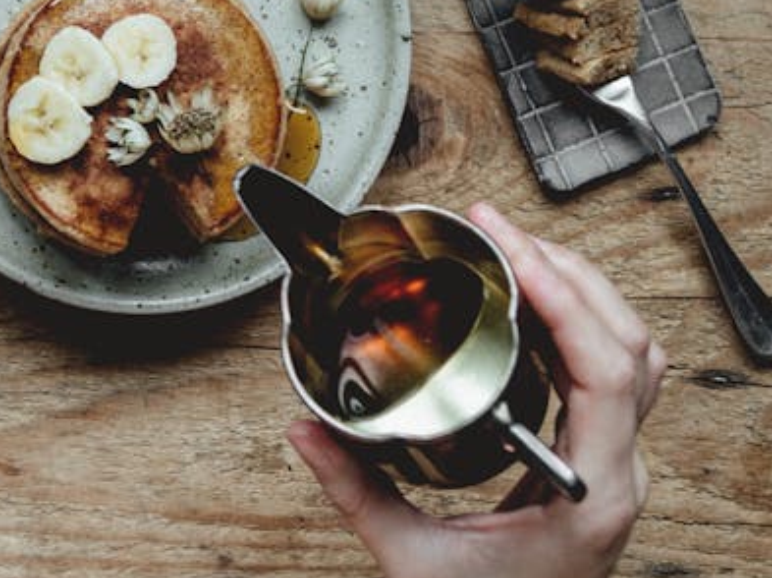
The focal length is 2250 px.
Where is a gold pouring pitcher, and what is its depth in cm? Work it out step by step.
Location: (407, 337)
Edge pixels: (250, 164), (572, 498)
Size in pixels = √((572 − 250)² + (498 − 164)²) = 464 px
Actual size ≈ 17.5 cm
Depth = focal length × actual size ÷ size in pixels = 2250 × 17.5 ÷ 464 = 84.9 cm
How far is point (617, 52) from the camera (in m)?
0.967
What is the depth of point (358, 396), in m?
0.855
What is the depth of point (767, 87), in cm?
99.7
